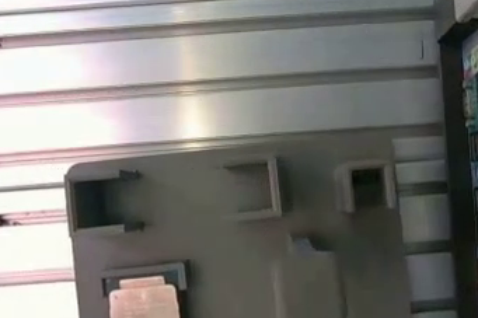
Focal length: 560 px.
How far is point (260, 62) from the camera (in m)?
0.375
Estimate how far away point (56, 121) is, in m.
0.370
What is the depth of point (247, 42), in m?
0.375
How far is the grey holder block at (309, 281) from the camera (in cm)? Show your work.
Real size ≈ 2.7 cm
Edges: (274, 287), (337, 278)
Apparent size = √((337 - 274)² + (287 - 278)²) = 64 px
Depth = focal length · real size / apparent size = 560 · 2.7 / 64 = 23.6 cm
